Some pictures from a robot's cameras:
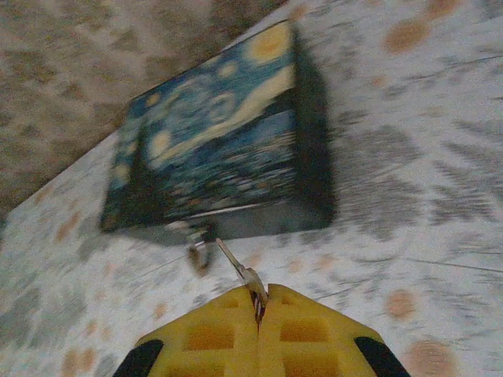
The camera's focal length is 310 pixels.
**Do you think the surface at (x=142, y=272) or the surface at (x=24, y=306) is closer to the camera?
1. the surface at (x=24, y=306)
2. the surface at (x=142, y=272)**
2. the surface at (x=142, y=272)

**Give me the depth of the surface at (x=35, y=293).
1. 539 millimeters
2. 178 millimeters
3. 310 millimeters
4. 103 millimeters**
1. 539 millimeters

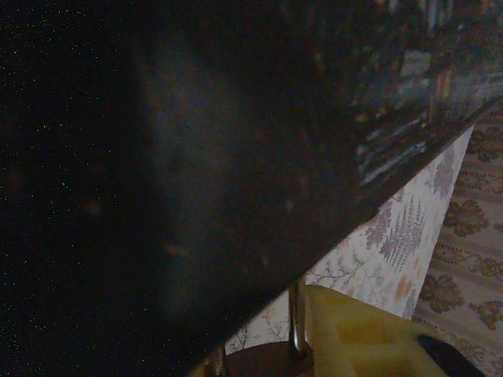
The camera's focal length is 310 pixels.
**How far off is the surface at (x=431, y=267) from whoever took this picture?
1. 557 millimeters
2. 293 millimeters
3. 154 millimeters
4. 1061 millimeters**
1. 557 millimeters

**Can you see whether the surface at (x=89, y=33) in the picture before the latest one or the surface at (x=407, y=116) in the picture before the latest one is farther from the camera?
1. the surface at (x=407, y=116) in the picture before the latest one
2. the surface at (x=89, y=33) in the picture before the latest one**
2. the surface at (x=89, y=33) in the picture before the latest one

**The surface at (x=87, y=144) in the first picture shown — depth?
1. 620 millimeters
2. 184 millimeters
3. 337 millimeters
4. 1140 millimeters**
1. 620 millimeters

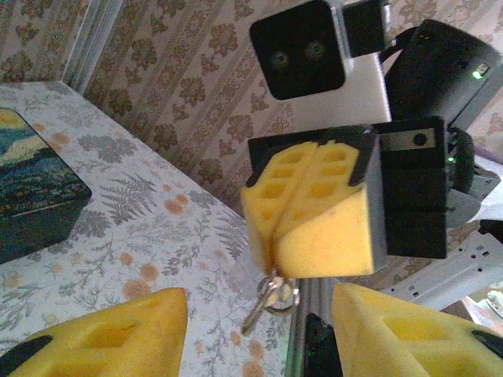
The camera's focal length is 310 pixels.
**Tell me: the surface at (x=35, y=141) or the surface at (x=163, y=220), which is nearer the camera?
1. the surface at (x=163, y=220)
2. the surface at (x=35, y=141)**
2. the surface at (x=35, y=141)

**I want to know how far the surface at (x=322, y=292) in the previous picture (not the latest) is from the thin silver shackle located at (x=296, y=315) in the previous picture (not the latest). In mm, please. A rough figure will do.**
10 millimeters

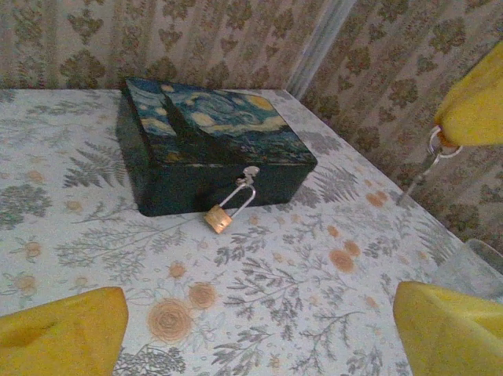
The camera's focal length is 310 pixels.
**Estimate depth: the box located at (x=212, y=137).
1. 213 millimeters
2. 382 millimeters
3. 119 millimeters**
2. 382 millimeters

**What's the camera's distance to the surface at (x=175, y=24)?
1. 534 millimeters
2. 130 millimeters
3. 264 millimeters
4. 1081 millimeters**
1. 534 millimeters

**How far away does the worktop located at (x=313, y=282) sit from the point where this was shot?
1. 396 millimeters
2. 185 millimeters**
1. 396 millimeters

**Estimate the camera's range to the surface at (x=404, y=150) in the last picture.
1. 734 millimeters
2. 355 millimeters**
1. 734 millimeters

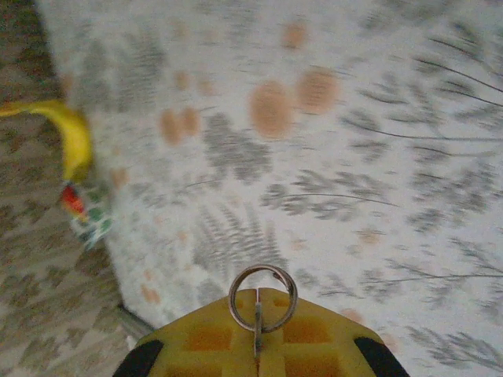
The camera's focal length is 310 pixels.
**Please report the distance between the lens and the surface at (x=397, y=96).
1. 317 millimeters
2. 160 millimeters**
2. 160 millimeters

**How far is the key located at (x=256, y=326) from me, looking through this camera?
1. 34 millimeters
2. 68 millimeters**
2. 68 millimeters

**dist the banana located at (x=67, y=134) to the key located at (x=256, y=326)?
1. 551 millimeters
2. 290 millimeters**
1. 551 millimeters

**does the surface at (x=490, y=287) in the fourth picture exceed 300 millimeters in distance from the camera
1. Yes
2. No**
1. Yes

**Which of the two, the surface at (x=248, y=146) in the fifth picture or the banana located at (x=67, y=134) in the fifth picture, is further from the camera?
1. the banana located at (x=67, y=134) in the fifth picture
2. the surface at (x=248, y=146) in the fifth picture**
1. the banana located at (x=67, y=134) in the fifth picture

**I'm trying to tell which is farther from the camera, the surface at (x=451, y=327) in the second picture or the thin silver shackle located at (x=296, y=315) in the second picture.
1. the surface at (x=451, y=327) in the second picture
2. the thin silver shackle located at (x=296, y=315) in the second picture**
1. the surface at (x=451, y=327) in the second picture

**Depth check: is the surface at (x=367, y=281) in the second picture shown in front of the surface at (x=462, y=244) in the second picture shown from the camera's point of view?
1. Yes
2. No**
1. Yes

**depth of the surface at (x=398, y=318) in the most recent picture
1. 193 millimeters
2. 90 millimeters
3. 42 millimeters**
1. 193 millimeters

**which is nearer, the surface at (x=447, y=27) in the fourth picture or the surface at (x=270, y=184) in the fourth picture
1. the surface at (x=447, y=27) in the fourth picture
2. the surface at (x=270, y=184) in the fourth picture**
2. the surface at (x=270, y=184) in the fourth picture

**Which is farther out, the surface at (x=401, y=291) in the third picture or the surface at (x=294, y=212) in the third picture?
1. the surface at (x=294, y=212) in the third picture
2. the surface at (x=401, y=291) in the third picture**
2. the surface at (x=401, y=291) in the third picture

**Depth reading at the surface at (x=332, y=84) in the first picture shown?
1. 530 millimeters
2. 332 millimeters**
2. 332 millimeters

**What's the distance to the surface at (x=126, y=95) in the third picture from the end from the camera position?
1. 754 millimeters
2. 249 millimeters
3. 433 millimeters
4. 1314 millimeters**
1. 754 millimeters

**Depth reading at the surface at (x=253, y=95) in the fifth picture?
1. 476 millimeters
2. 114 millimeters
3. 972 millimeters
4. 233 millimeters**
4. 233 millimeters

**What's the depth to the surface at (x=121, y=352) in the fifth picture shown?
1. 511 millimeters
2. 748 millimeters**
2. 748 millimeters

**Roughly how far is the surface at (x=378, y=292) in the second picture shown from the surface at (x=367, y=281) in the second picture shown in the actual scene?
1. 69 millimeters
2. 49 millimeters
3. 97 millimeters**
2. 49 millimeters

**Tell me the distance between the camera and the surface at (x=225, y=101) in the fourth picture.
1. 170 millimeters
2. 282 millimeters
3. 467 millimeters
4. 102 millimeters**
3. 467 millimeters

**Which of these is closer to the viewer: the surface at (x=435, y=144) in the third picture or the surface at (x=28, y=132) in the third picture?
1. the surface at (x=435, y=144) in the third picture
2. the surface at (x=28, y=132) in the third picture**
1. the surface at (x=435, y=144) in the third picture

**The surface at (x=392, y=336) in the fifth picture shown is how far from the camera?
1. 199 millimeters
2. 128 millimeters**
1. 199 millimeters

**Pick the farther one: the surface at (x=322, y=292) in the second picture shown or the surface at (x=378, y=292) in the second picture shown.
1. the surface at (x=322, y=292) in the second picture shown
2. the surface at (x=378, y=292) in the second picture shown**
2. the surface at (x=378, y=292) in the second picture shown

